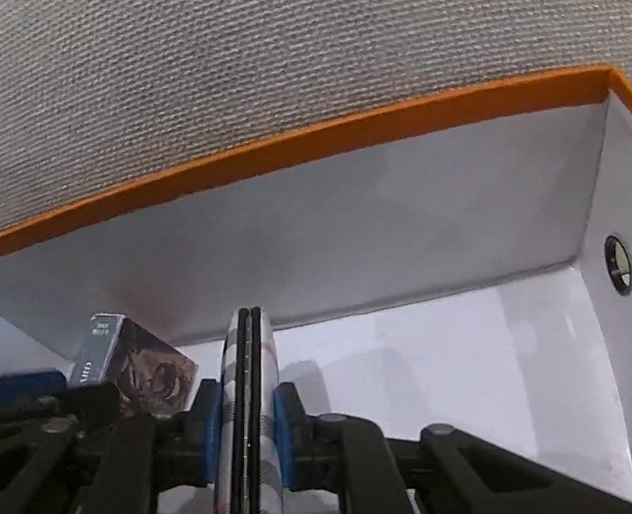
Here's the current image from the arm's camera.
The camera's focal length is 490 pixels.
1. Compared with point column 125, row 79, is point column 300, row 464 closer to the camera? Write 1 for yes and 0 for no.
1
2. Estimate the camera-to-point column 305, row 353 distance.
21.3 cm
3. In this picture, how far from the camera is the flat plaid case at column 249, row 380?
12.3 cm
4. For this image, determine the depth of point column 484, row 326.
19.9 cm
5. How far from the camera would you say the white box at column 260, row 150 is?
14.2 cm
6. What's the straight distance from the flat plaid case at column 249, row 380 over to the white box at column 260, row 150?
6.4 cm
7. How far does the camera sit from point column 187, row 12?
12.3 cm
